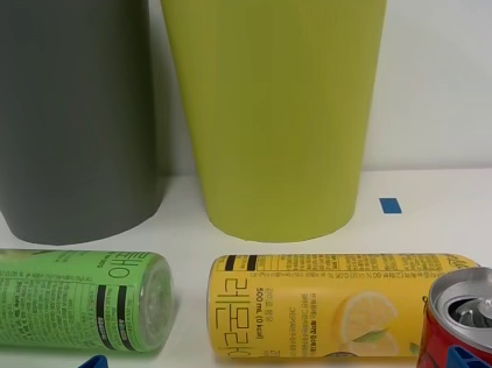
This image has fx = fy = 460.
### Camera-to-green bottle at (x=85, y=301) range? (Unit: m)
0.270

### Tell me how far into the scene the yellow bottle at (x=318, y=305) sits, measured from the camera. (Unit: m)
0.259

